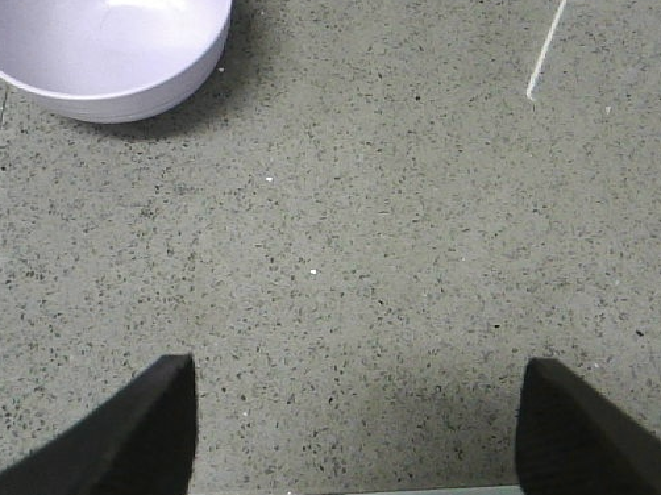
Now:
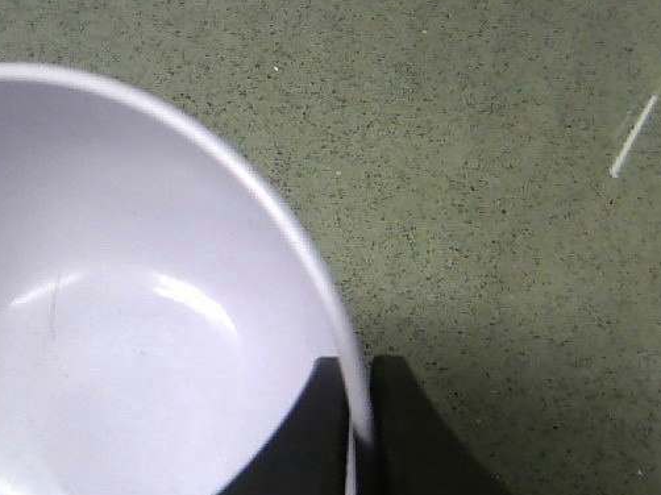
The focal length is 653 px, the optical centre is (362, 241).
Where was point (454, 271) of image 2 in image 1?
[368, 168]
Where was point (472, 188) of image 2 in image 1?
[379, 76]
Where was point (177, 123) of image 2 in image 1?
moved
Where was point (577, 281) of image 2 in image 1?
[505, 165]
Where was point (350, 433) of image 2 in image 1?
on the gripper
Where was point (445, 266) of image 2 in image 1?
[356, 163]
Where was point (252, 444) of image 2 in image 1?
moved
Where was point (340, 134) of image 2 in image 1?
hidden
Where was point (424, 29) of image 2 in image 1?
out of view
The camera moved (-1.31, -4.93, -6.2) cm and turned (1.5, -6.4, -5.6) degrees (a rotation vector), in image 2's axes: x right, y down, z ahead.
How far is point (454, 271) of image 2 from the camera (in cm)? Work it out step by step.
Match in image 1: (368, 168)
Lens distortion: small
Without the rotation = (368, 168) rotated by (-1.5, 6.4, 5.6) degrees = (447, 189)
Disparity in y = 189 - 271 = -82 px
Pixels from centre = 189 - 241 = -52 px
Depth = (focal length × move down - pixels from centre × move ahead) / disparity = (653 × (-4.93) - (-52) × (-6.2)) / (-82) = (-3219.29 - 322.4) / (-82) = -3541.69 / (-82) = 43.2 cm
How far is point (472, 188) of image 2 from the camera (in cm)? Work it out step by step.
Match in image 1: (379, 76)
Lens distortion: small
Without the rotation = (379, 76) rotated by (-1.5, 6.4, 5.6) degrees = (467, 98)
Disparity in y = 98 - 188 = -90 px
Pixels from centre = 98 - 241 = -143 px
Depth = (focal length × move down - pixels from centre × move ahead) / disparity = (653 × (-4.93) - (-143) × (-6.2)) / (-90) = (-3219.29 - 886.6) / (-90) = -4105.89 / (-90) = 45.6 cm
